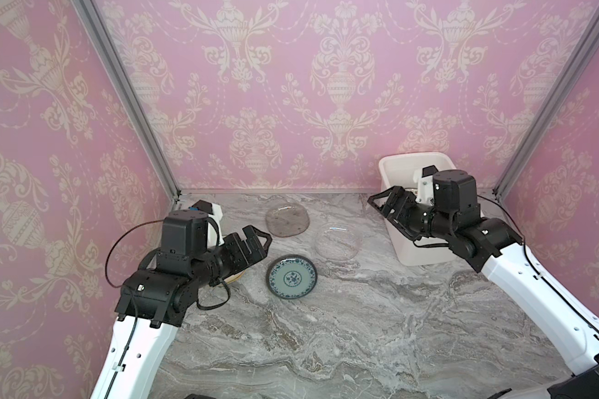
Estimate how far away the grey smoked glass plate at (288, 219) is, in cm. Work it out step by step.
Endpoints: (265, 219), (311, 219)
Actual size ≈ 15.4 cm
Apparent size = 311 - 265 = 46 px
Focal length ≈ 340 px
Depth = focal length · actual size / apparent size = 340 · 15.4 / 46 = 113.8 cm
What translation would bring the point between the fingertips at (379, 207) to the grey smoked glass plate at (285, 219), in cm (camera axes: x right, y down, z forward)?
-24.9, 2.1, 39.4
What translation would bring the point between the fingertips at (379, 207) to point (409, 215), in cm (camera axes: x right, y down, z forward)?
4.1, 1.9, -9.8
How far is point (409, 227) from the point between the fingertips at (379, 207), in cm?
10.9
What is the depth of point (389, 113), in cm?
102.6
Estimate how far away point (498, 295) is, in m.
0.976
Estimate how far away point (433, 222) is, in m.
0.624
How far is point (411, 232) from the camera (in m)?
0.690
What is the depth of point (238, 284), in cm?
100.0
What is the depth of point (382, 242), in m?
1.101
